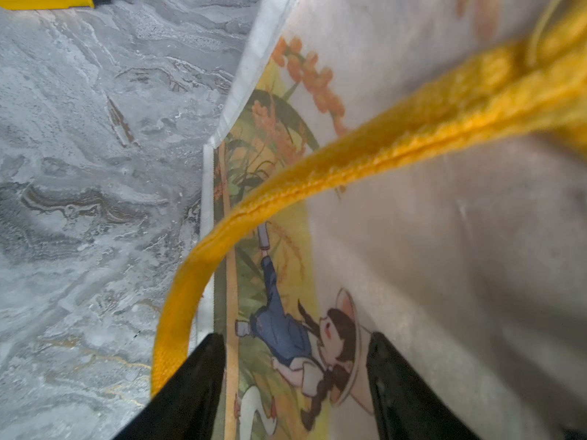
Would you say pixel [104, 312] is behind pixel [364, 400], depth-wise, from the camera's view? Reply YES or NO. YES
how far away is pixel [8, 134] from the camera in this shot Depth: 0.21 metres.
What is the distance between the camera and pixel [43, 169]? About 0.21 metres.
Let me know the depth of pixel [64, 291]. The camera is 0.20 metres from pixel [64, 291].
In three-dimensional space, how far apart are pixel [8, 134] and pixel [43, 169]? About 0.04 metres, straight-line.
